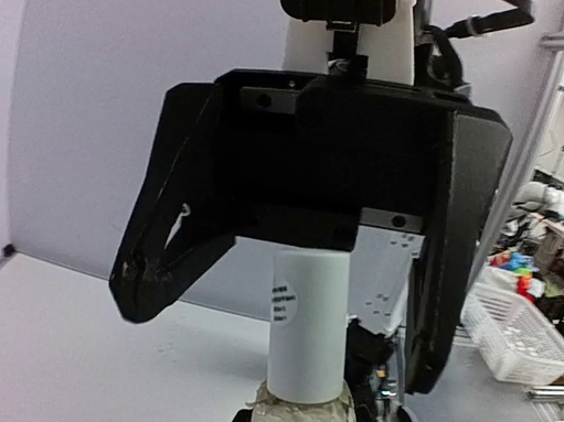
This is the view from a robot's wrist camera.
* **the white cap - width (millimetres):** 16
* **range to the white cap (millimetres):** 75
